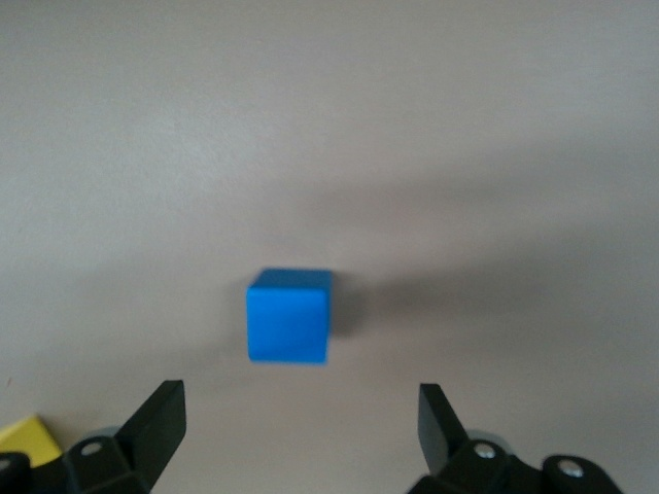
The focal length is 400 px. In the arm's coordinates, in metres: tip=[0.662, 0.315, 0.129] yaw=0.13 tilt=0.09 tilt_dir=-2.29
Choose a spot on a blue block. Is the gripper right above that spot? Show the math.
Blue block: pixel (289, 301)
Where the gripper would land: (322, 320)
Error right in the image ≈ -0.021 m
Error up in the image ≈ 0.013 m
Image right, in the arm's axes = (cos(yaw), sin(yaw)) = (cos(0.13), sin(0.13)) = (0.992, 0.130)
Image up, in the arm's axes = (-sin(yaw), cos(yaw)) = (-0.130, 0.992)
Move = error right · image right + error up · image up = -0.021 · (0.992, 0.130) + 0.013 · (-0.130, 0.992) = (-0.023, 0.010) m
Goal = tip + move = (0.662, 0.315) + (-0.023, 0.010) = (0.639, 0.325) m
Length of the move = √((-0.023)² + 0.010²) = 0.025 m
Lined up (within 0.02 m)? 0.025 ≥ 0.02, so no
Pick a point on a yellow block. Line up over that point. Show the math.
Yellow block: pixel (26, 436)
Where the gripper would land: (322, 320)
Error right in the image ≈ -0.245 m
Error up in the image ≈ -0.116 m
Image right, in the arm's axes = (cos(yaw), sin(yaw)) = (cos(0.13), sin(0.13)) = (0.992, 0.130)
Image up, in the arm's axes = (-sin(yaw), cos(yaw)) = (-0.130, 0.992)
Move = error right · image right + error up · image up = -0.245 · (0.992, 0.130) + (-0.116) · (-0.130, 0.992) = (-0.228, -0.147) m
Goal = tip + move = (0.662, 0.315) + (-0.228, -0.147) = (0.434, 0.168) m
Length of the move = √((-0.228)² + (-0.147)²) = 0.271 m
Lined up to begin with (within 0.02 m)? 0.271 ≥ 0.02, so no
